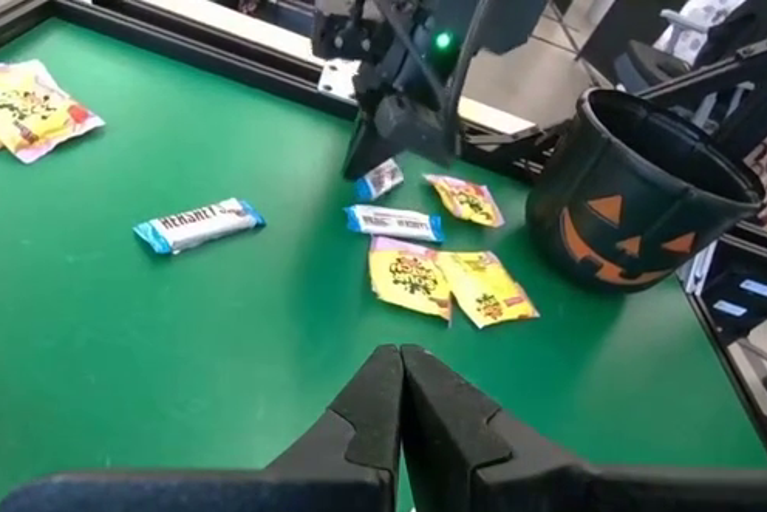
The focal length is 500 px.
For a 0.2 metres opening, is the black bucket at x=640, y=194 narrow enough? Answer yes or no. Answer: yes
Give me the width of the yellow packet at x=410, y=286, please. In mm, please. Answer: 68 millimetres
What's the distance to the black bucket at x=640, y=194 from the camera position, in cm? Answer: 38.4 centimetres
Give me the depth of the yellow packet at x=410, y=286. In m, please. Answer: 0.393 metres
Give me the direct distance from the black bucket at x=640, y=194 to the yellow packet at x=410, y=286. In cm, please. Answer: 19.1 centimetres
